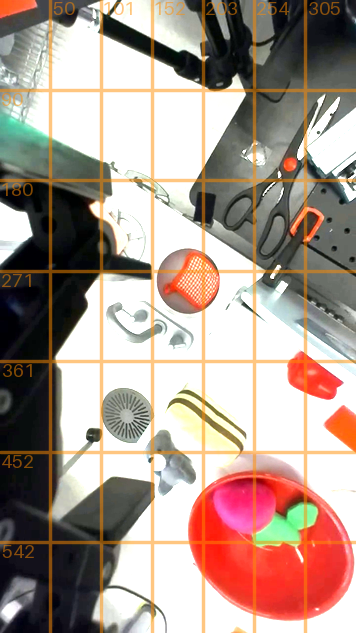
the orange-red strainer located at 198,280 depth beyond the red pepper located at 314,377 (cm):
47.0
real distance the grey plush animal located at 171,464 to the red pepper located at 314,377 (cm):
18.1
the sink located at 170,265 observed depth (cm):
81.4
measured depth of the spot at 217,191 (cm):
49.1
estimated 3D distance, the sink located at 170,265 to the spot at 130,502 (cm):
69.8
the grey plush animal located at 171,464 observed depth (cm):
39.8
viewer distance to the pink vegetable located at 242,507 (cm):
36.8
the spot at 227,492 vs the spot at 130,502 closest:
spot at 130,502
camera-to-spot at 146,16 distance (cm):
112.3
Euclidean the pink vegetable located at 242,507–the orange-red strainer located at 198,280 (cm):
51.9
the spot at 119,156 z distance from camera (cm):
123.0
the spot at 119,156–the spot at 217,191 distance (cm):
86.4
